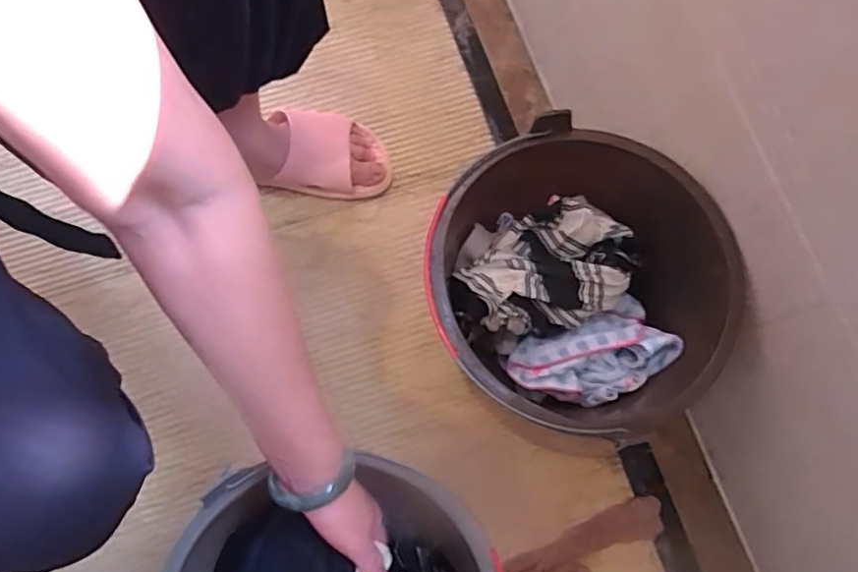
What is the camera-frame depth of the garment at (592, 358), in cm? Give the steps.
Opposite edges: (502, 366), (683, 342)
Real size across the view ≈ 16.7 cm
Apparent size = √((683 - 502)² + (366 - 342)²) = 183 px
Focal length ≈ 560 px
Depth = focal length · real size / apparent size = 560 · 16.7 / 183 = 51.1 cm
